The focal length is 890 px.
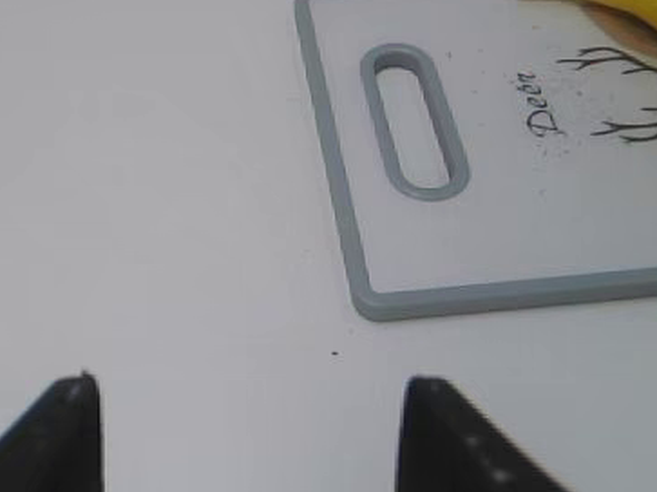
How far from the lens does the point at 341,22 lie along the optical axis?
50.2 centimetres

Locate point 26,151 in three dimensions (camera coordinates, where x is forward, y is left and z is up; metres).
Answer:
(0.446, 0.156, 0.049)

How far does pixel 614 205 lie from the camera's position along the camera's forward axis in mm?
426

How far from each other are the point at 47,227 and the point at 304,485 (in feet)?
0.58

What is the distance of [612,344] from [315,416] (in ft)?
0.42

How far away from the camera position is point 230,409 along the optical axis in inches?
14.37

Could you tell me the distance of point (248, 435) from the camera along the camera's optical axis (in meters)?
0.36

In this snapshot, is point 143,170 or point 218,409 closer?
point 218,409

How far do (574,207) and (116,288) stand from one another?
21.4 cm

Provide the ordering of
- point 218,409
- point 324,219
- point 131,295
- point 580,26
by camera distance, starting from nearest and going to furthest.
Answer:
point 218,409 < point 131,295 < point 324,219 < point 580,26

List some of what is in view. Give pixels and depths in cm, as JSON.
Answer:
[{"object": "board", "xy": [464, 237], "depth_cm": 41.2}]

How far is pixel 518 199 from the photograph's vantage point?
427mm

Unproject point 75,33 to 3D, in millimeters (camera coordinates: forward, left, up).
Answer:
(501, 147, 124)

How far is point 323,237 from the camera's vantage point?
1.373ft

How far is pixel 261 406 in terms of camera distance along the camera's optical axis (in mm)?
367

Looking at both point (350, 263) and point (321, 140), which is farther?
point (321, 140)

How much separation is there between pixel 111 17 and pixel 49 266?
0.18 meters

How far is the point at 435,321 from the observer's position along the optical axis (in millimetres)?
395
